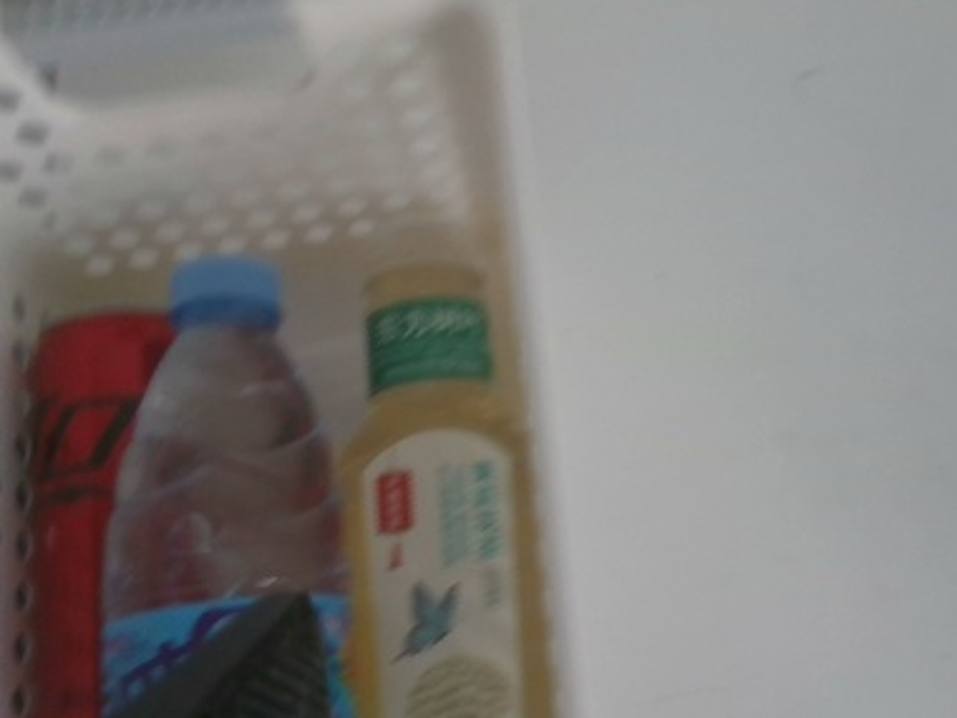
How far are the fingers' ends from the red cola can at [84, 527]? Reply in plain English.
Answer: About 28.4cm from the red cola can at [84, 527].
